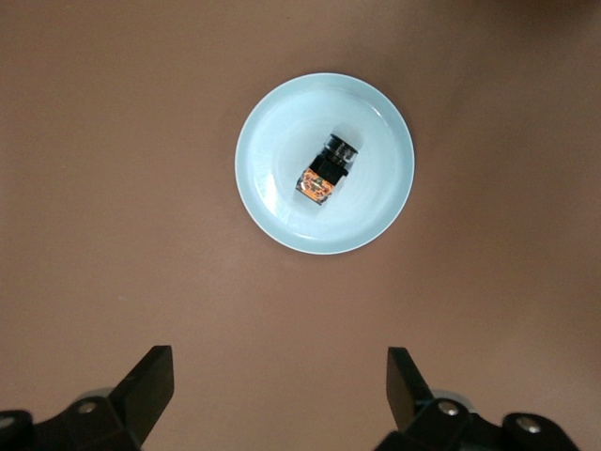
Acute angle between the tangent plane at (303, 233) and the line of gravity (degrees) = 76
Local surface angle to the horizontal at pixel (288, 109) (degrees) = 10
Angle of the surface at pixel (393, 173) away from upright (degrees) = 74
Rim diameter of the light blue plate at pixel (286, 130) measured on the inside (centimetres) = 17
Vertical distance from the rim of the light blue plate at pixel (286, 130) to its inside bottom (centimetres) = 1
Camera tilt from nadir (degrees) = 13
